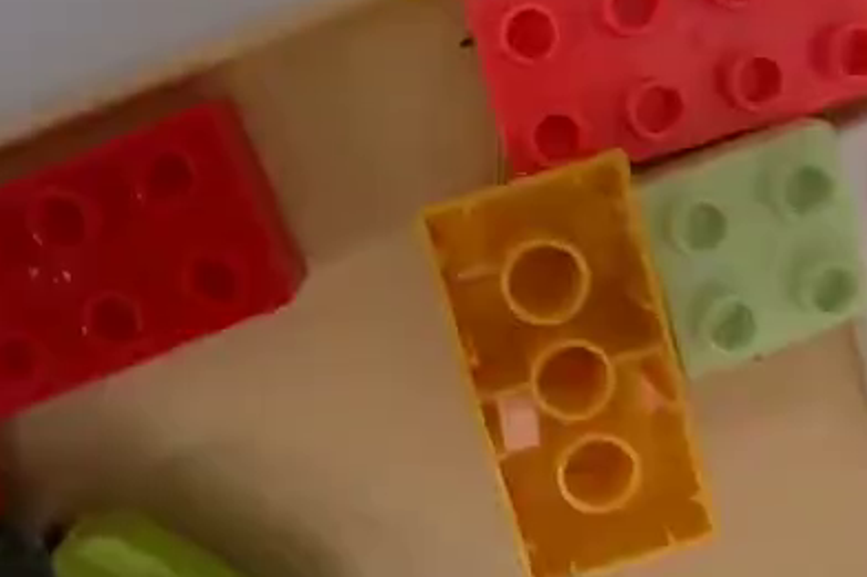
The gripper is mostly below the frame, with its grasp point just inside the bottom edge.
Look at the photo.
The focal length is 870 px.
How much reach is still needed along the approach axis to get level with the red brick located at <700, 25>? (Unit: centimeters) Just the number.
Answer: 6.6
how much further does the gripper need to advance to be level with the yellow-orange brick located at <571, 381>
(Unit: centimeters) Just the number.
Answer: 4.1
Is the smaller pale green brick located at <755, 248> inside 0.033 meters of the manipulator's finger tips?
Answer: No.
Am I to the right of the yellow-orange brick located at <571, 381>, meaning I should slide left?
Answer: No.
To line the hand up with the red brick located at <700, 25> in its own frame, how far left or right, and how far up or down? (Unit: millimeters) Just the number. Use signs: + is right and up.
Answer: +35, +45
